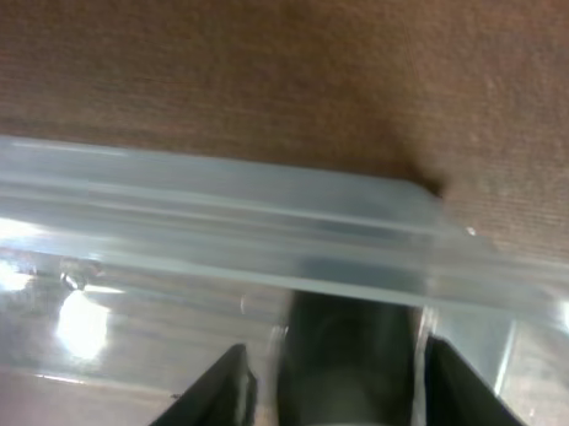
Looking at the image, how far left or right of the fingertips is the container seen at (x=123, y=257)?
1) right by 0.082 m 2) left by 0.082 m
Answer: 2)
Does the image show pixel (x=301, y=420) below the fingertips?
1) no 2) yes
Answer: 2)
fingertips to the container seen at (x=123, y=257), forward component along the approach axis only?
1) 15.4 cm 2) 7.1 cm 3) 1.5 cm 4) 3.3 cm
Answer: 2)
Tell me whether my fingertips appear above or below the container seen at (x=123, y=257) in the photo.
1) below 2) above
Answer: 1)
